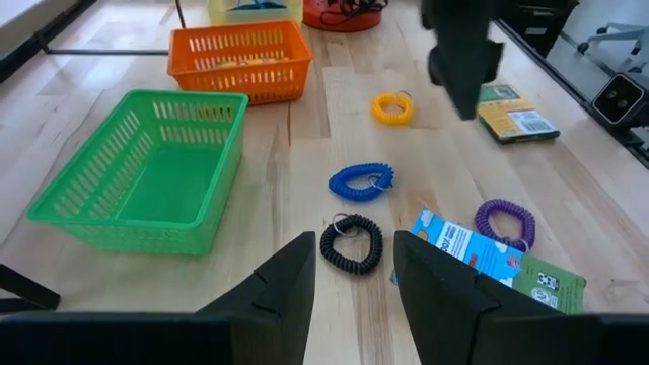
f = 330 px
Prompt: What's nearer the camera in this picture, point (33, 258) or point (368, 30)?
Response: Point (33, 258)

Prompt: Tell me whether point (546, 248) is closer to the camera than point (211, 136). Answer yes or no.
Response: Yes

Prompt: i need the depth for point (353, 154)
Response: Roughly 13.3 inches

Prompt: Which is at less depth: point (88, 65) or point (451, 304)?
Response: Point (451, 304)

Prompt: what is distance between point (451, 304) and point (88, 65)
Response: Roughly 21.7 inches

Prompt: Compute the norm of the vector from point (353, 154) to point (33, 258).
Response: Roughly 11.0 inches

